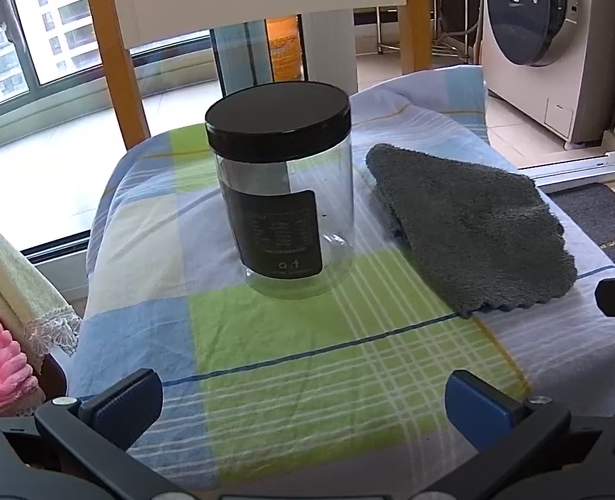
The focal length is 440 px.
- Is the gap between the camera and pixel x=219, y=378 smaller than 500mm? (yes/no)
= yes
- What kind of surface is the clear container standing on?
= A seat or table covered with patterned fabric
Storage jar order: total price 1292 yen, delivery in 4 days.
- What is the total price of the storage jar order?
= 1292 yen
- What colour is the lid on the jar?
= The jar's lid is black.
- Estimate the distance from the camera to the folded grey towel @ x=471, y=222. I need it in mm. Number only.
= 301
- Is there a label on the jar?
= Yes, a dark one
